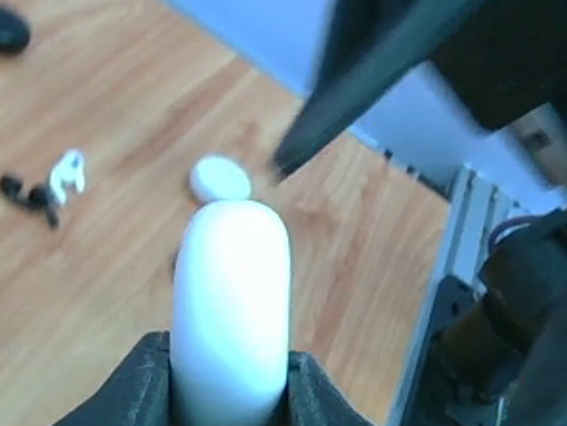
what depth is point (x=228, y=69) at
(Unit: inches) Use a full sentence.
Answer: From the viewpoint of this photo, point (x=228, y=69) is 28.6 inches away.
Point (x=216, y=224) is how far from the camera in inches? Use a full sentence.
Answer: Seen from the camera, point (x=216, y=224) lies at a depth of 5.0 inches.
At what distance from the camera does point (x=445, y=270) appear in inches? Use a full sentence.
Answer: The photo places point (x=445, y=270) at a depth of 26.9 inches.
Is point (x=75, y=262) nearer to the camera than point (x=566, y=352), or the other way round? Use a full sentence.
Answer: Depth-wise, of point (x=566, y=352) and point (x=75, y=262), the nearer is point (x=566, y=352).
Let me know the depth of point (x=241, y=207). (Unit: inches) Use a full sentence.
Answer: The photo places point (x=241, y=207) at a depth of 5.2 inches.
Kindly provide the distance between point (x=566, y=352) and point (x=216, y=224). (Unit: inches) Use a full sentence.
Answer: The estimated distance from point (x=216, y=224) to point (x=566, y=352) is 3.9 inches.
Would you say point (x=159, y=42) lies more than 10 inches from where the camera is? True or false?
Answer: true
